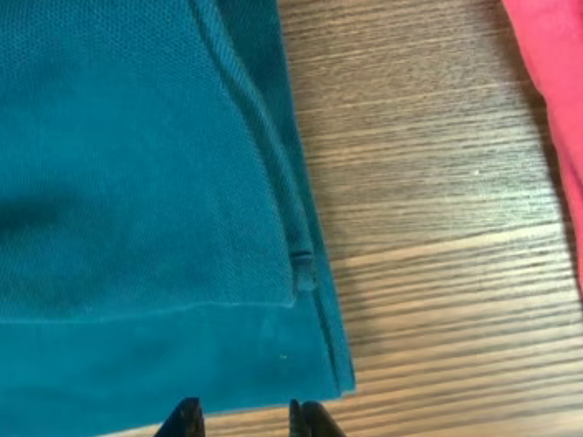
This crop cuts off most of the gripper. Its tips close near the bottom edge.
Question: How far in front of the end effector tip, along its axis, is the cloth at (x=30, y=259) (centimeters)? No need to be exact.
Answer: approximately 8 centimetres

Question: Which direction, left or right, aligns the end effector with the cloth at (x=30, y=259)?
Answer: left

